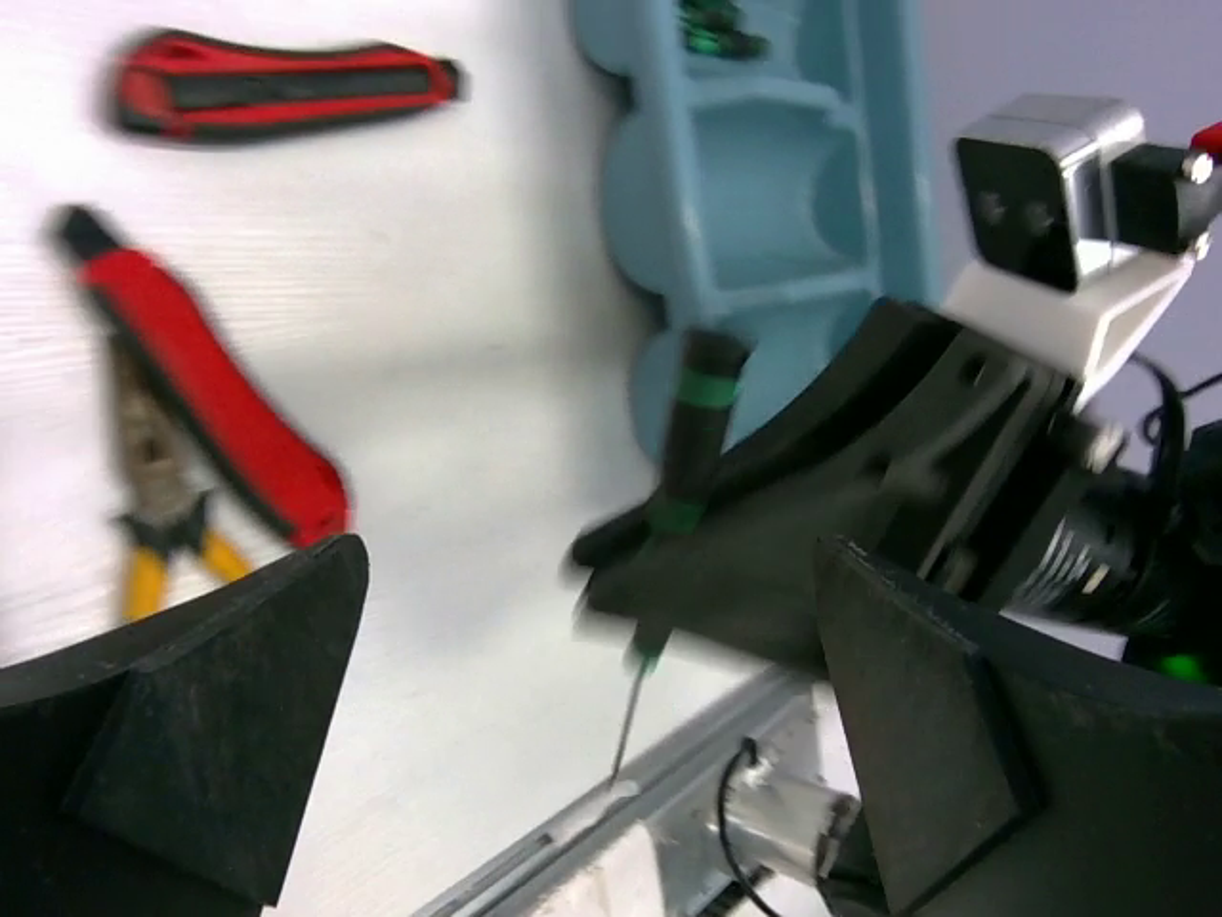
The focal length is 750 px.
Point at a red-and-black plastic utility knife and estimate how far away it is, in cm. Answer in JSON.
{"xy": [184, 86], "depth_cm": 27.2}
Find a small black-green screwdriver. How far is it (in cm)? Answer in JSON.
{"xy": [715, 358], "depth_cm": 17.7}
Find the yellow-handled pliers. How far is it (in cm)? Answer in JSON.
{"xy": [167, 516], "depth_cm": 27.8}
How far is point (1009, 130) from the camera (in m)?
0.196
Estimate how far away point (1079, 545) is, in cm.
20.8
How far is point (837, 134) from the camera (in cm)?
56.8
